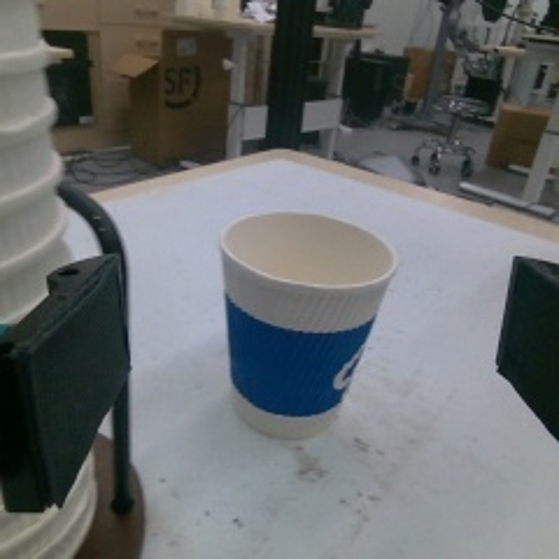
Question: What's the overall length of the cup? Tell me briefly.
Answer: Lengthwise, the cup comes in at around 10.6 cm.

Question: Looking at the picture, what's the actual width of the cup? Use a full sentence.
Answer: To grasp the cup, the gripper must open about 6.5 cm.

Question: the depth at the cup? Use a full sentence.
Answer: The distance from the camera to the cup comes out to 20.3 cm.

